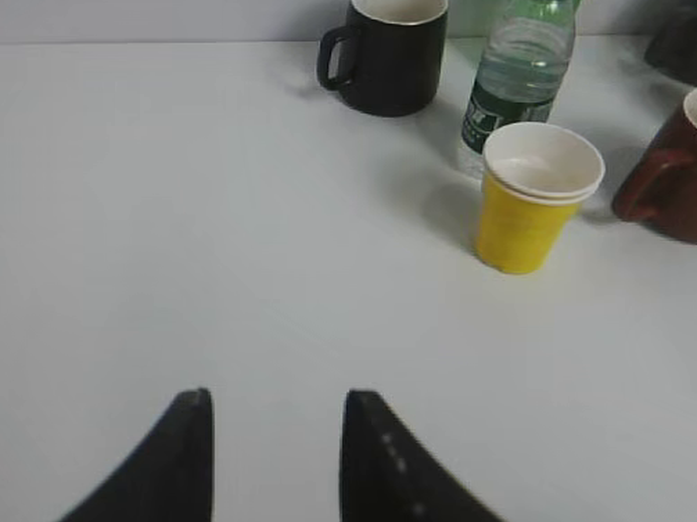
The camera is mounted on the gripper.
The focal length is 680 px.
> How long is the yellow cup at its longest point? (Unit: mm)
97 mm
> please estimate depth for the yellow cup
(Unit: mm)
452 mm
